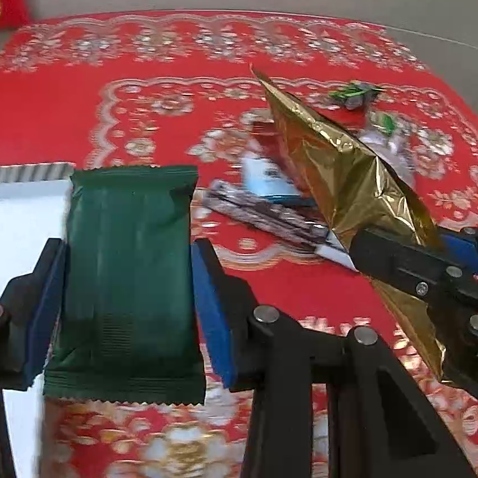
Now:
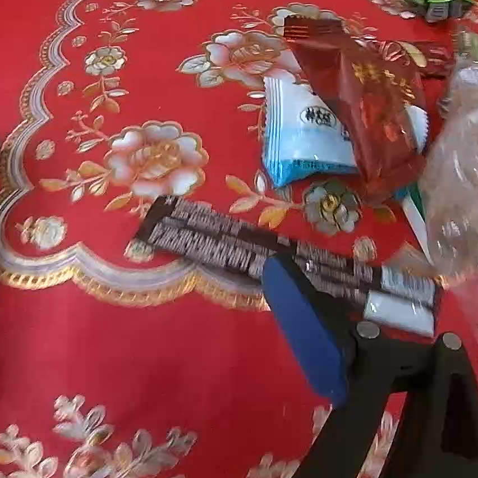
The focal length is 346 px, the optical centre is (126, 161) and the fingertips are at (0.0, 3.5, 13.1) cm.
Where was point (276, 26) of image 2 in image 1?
[244, 124]
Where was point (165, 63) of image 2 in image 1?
[179, 149]
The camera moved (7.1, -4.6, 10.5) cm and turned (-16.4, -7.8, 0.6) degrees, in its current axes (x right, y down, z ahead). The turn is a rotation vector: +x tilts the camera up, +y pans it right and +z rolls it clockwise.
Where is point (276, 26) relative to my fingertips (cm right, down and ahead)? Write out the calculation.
Same point in image 1: (244, 124)
Lens distortion: too large to triangulate
Depth ≈ 20.4 cm
Right of the camera ≈ 10.1 cm
Down from the camera ≈ -9.1 cm
Offset = (right, down, depth) − fingertips = (10.1, -9.1, 20.4) − (0.0, 3.5, 13.1) = (10.1, -12.6, 7.3) cm
Between the fingers? no
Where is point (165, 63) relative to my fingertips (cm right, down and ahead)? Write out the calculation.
Same point in image 1: (179, 149)
Lens distortion: small
With the camera's turn undone = (179, 149) rotated by (16.4, 7.8, -0.6) degrees = (233, 43)
Shift in x = 233 − 165 = 68 px
Pixels from centre = 233 − 126 = 107 px
Depth = (focal length × move right − pixels from centre × move ahead) / shift = (346 × 7.1 − 107 × 10.5) / 68 = (2456.6 − 1123.5) / 68 = 1333.1 / 68 = 19.6 cm
Right of the camera ≈ 2.3 cm
Down from the camera ≈ -5.8 cm
Offset = (right, down, depth) − fingertips = (2.3, -5.8, 19.6) − (0.0, 3.5, 13.1) = (2.3, -9.3, 6.5) cm
Between the fingers? no
